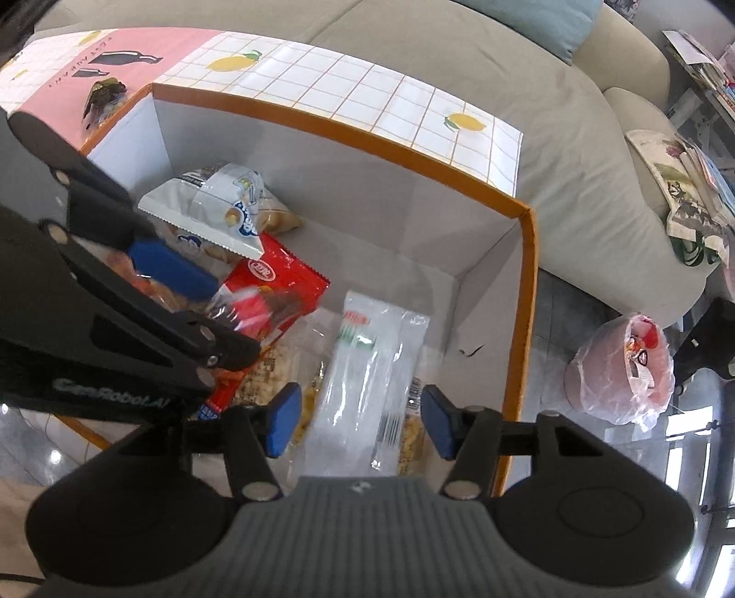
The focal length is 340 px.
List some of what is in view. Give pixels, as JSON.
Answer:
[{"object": "white packet", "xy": [368, 382]}]

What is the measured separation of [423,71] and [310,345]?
46.4 centimetres

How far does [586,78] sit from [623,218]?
520 millimetres

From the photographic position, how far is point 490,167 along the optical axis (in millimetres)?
386

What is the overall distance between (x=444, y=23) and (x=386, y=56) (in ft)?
0.884

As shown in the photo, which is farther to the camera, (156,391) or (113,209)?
(113,209)

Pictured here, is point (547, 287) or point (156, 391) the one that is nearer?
point (156, 391)

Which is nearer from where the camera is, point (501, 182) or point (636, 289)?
point (501, 182)

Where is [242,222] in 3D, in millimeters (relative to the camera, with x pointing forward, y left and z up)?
(210, 79, 57)

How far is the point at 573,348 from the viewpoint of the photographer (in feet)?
2.572

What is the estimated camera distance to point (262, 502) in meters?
0.052

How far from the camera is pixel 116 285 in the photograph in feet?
0.249

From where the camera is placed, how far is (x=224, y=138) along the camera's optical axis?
0.719ft

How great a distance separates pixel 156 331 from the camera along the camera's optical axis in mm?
85

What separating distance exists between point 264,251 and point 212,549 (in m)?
0.197

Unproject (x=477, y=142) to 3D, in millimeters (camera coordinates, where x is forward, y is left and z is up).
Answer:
(396, -150, 220)

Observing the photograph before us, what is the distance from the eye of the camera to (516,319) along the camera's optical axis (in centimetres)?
18.7

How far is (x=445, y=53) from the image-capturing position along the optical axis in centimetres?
47.0
